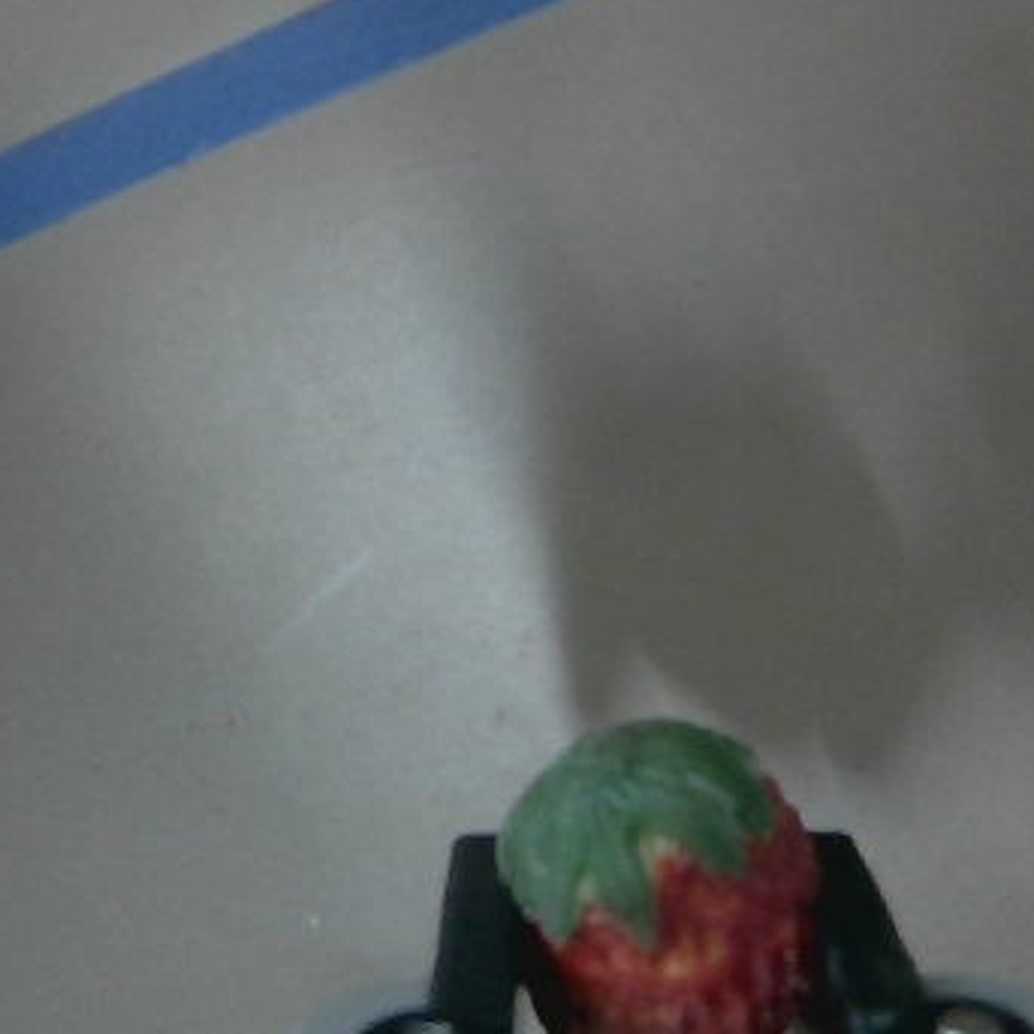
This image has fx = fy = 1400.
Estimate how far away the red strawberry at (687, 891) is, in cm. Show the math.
Real span ~ 2.8 cm
Edge pixels: (537, 931), (814, 858)
Span in the image = sqrt((814 - 537)**2 + (931 - 858)**2) = 286 px
Distance = focal length * real span / span in the image = 1400 * 2.8 / 286 = 13.7 cm
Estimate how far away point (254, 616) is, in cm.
18.0
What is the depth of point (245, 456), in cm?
17.4
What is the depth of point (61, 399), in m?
0.176
